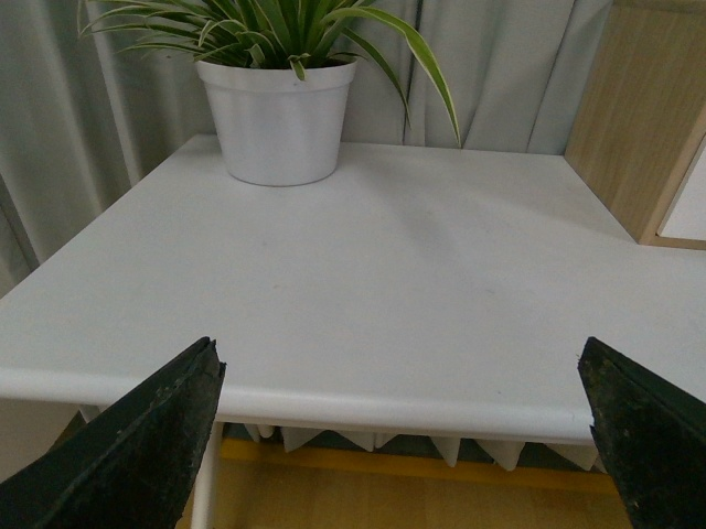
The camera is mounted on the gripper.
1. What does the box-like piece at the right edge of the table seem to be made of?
It seems to be made of light brown wood, or something with a wood-grain finish.
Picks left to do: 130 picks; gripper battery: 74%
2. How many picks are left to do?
There are 130 picks left to do.
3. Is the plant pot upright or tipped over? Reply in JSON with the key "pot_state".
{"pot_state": "upright"}
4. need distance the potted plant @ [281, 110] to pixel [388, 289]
approx 23.0 centimeters
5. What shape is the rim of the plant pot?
The rim of the pot is round.
